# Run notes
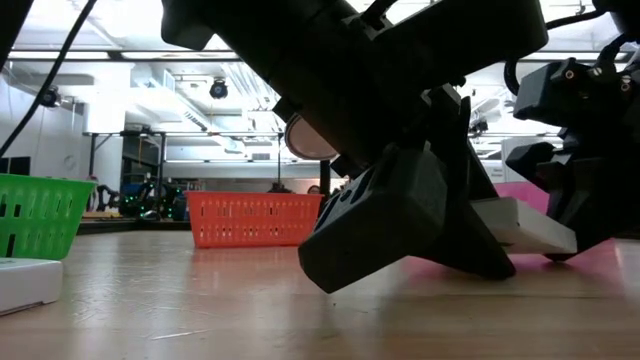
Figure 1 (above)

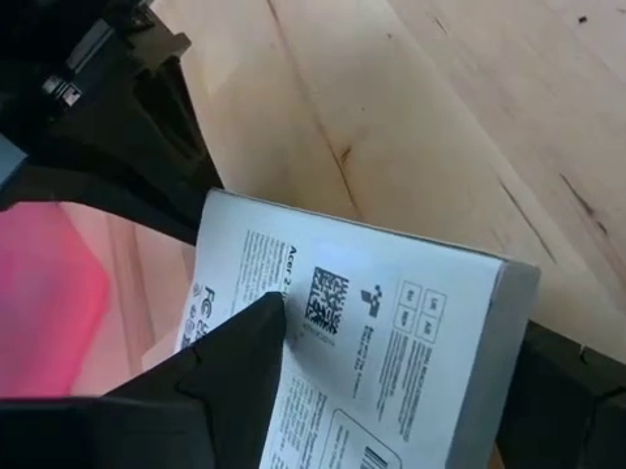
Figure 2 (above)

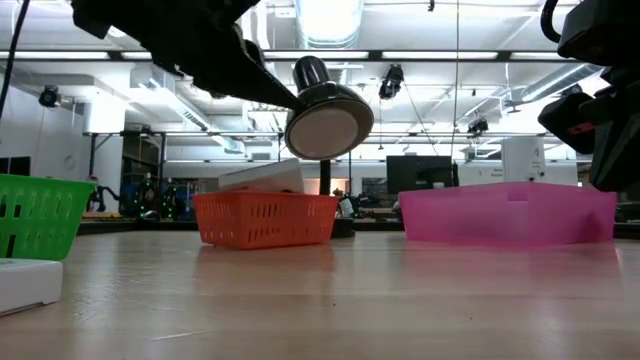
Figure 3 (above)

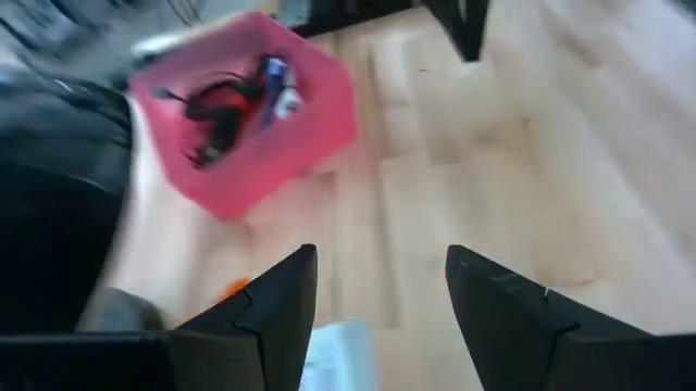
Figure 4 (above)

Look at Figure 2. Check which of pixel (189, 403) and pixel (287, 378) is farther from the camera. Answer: Probably pixel (287, 378).
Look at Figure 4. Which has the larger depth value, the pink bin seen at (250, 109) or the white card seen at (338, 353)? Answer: The pink bin, it's more distant.
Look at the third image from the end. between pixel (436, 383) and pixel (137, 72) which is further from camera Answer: Pixel (137, 72) is deeper.
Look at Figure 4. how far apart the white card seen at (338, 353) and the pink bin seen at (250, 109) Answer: Roughly 306 mm in a straight line.
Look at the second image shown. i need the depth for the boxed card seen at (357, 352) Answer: Maybe 89 mm.
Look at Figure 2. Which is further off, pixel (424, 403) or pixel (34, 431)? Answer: Pixel (424, 403) is further.
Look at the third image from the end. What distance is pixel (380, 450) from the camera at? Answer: I'd estimate 83 mm.
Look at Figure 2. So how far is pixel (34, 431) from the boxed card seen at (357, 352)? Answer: They're about 63 mm apart.
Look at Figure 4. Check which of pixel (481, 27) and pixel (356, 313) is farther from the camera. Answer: Pixel (481, 27).
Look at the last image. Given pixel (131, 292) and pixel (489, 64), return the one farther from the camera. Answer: Pixel (489, 64) sits farther back.
